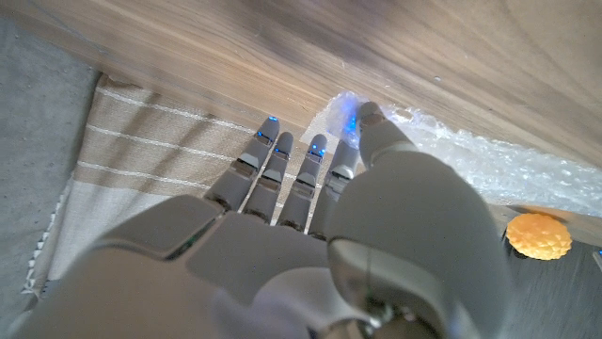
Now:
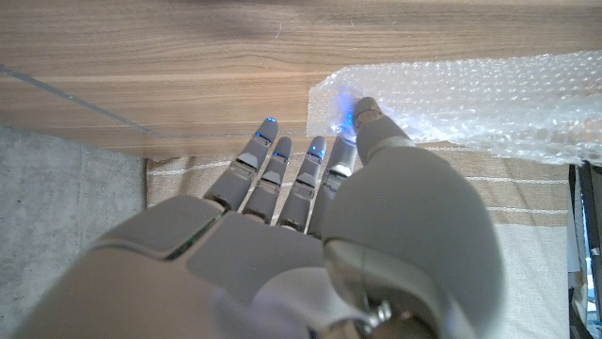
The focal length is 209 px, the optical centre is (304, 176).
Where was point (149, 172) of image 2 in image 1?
[99, 89]
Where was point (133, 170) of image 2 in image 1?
[78, 79]
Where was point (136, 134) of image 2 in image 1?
[84, 45]
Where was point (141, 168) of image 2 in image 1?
[91, 79]
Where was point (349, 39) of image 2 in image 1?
[337, 78]
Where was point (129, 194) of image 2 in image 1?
[65, 104]
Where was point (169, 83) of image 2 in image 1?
[122, 17]
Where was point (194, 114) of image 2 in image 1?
[156, 59]
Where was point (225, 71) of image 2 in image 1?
[193, 38]
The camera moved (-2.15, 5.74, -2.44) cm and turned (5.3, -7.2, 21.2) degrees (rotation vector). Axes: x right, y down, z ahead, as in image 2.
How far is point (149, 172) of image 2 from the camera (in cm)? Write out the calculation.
Match in image 1: (99, 89)
Lens distortion: small, but non-square pixels can throw off triangulation
Depth ≈ 75.7 cm
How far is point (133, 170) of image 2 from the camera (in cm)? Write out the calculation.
Match in image 1: (78, 79)
Lens distortion: small, but non-square pixels can throw off triangulation
Depth ≈ 72.0 cm
